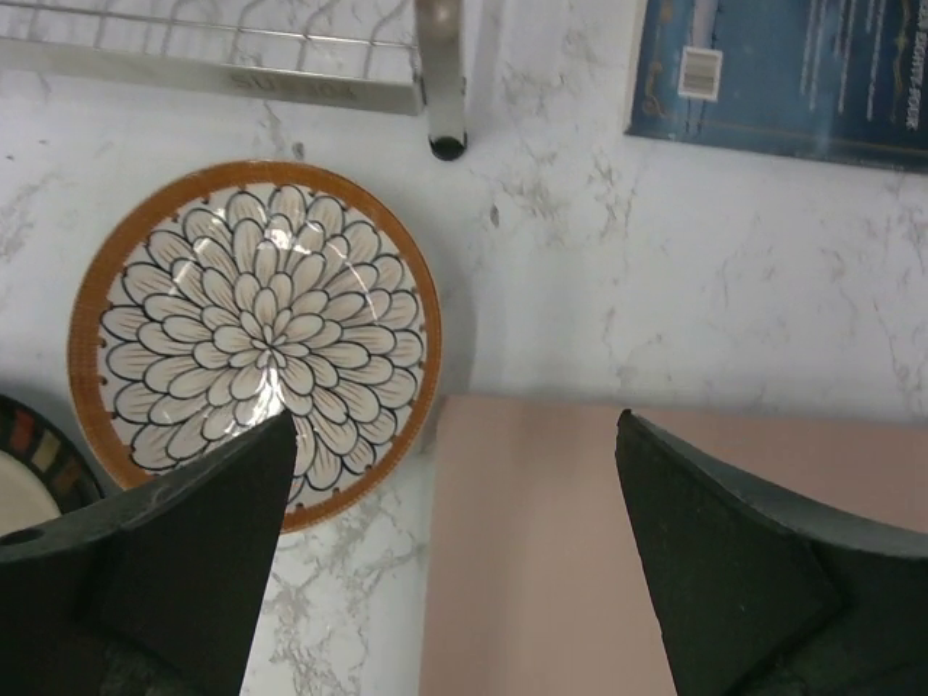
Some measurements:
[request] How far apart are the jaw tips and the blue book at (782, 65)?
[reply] 325 mm
